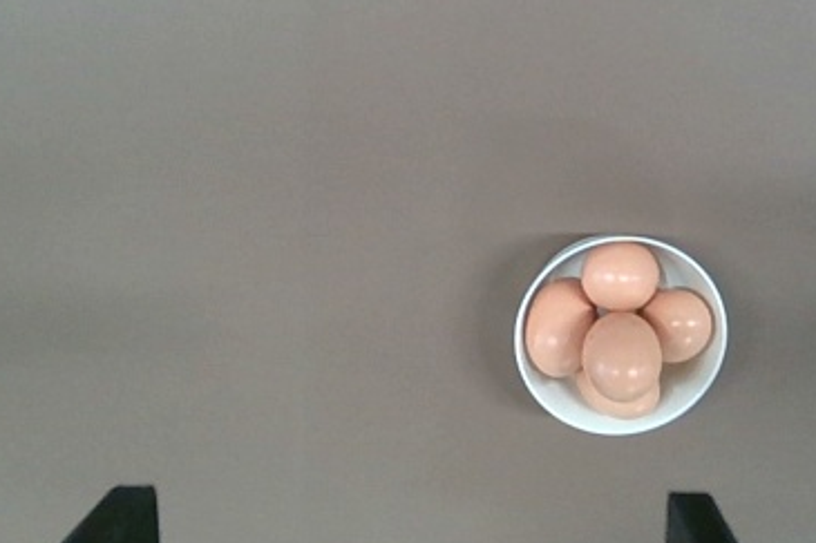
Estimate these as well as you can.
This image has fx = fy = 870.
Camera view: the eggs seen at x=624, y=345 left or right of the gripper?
right
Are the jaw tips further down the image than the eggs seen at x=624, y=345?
yes
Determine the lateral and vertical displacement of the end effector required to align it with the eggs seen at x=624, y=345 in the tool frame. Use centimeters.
right: 9.0 cm, down: 5.1 cm
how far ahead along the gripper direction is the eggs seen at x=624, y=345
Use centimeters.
roughly 28.2 cm
